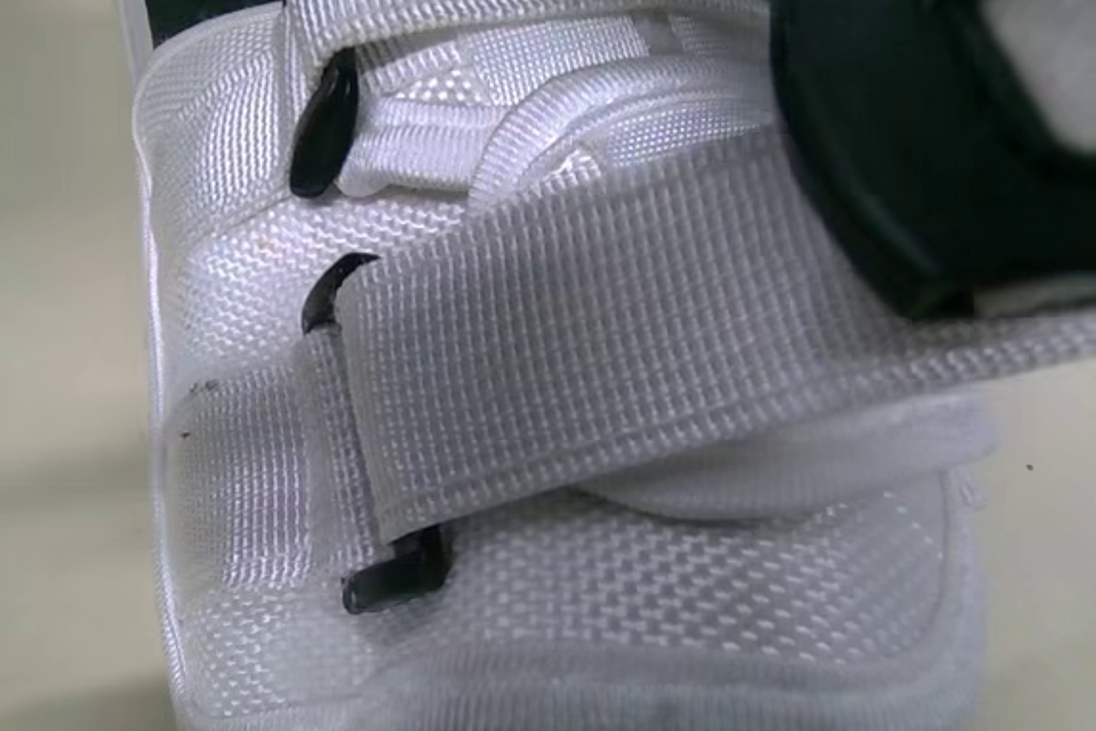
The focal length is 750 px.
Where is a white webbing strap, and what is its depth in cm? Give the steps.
Location: (651, 312)
Edges: (667, 159), (740, 434)
Size in pixels = sqrt((740 - 667)**2 + (434 - 159)**2) = 285 px
Actual size ~ 2.5 cm
Depth = focal length * actual size / size in pixels = 750 * 2.5 / 285 = 6.6 cm
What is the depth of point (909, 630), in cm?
7.1
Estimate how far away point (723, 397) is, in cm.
6.3
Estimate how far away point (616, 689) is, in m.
0.067
